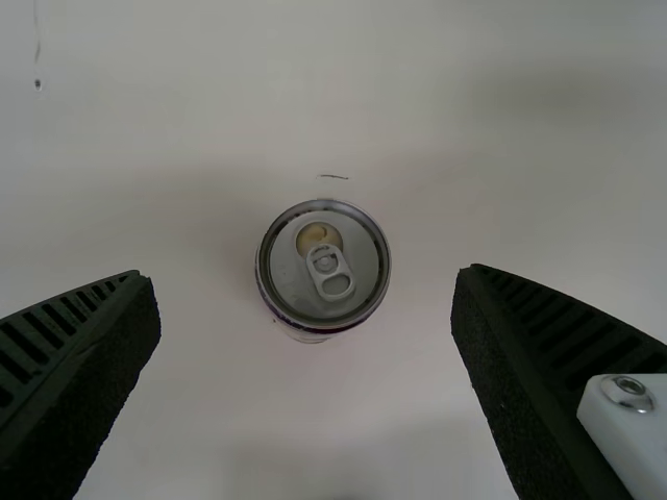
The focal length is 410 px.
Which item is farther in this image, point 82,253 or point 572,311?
point 82,253

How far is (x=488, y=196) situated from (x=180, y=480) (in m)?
0.32

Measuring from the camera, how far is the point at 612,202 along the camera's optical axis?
357mm

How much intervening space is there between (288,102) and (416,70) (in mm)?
123

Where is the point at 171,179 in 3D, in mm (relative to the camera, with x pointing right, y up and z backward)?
(-130, 51, -324)

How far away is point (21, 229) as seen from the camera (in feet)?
0.99

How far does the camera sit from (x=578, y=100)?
38.1 cm

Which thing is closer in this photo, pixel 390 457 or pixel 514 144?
pixel 390 457

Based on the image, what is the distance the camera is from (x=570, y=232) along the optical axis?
34.5 centimetres

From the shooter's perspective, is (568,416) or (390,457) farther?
(390,457)

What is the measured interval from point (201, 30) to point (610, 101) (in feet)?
1.27

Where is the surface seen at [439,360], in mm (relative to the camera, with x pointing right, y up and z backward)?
(80, -89, -308)

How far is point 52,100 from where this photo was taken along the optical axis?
1.085ft

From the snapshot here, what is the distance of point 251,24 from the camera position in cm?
36.7

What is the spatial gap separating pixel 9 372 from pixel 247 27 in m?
0.36

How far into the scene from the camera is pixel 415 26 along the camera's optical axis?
0.38 metres

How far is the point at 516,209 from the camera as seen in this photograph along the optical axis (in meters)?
0.35

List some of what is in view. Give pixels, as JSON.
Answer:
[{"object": "purple can", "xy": [321, 266]}]
